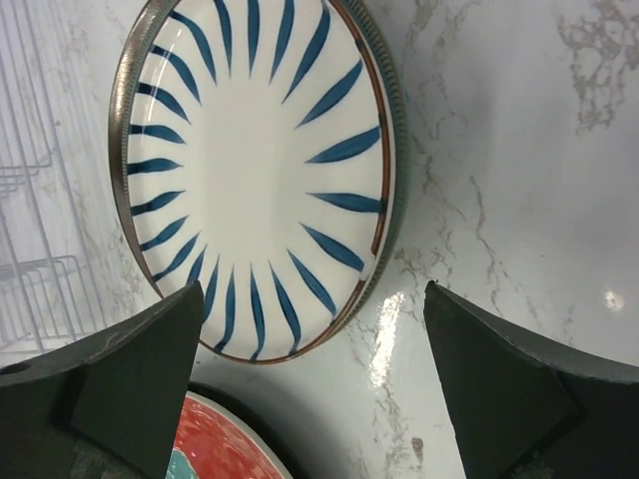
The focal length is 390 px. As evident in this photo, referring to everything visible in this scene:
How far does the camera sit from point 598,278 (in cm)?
16.4

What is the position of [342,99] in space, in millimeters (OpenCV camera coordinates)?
(11, -60, 165)

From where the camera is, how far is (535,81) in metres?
0.166

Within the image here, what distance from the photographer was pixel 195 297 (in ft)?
0.465

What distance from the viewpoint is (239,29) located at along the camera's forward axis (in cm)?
20.1

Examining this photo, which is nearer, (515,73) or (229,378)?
(515,73)

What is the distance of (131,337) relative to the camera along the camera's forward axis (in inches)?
3.71

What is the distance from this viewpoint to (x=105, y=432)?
0.081m

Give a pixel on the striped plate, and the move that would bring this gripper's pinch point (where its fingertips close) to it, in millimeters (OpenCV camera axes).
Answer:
[315,289], offset (1, 3, 39)

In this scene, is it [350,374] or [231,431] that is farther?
[231,431]

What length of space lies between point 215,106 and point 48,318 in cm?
40.2

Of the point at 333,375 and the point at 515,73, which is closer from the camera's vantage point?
the point at 515,73

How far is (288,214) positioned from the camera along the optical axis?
0.198m

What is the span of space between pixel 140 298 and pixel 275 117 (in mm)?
240

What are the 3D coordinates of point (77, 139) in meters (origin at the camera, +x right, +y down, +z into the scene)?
(-0.232, -0.098, 0.373)

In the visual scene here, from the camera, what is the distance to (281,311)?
204 mm

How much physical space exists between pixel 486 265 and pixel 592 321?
48 mm

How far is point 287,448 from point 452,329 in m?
0.212
